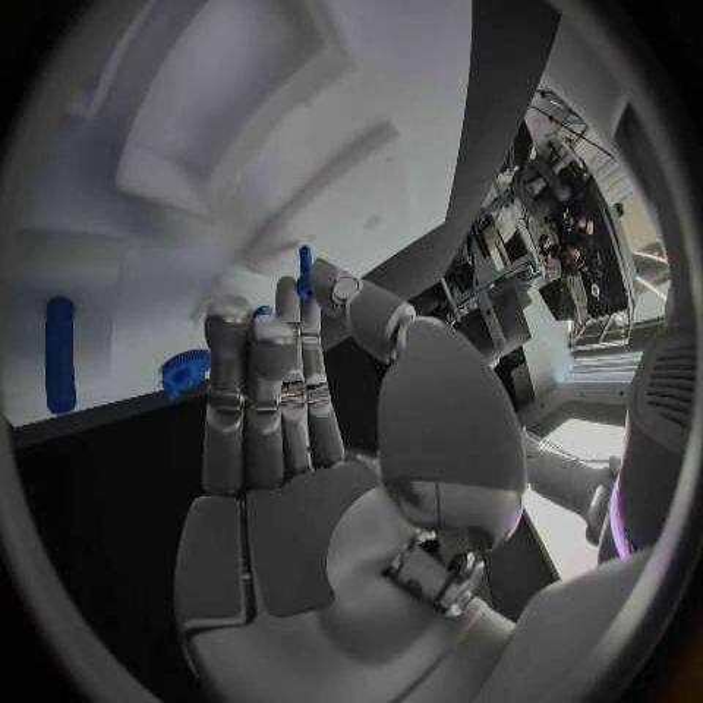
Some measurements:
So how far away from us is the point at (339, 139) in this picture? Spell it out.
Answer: Seventy-two millimetres
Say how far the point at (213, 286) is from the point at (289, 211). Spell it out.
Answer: Seventy millimetres
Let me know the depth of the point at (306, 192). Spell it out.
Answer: Ninety-one millimetres
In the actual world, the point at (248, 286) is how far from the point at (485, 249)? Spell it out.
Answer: One thousand three hundred eighty-nine millimetres
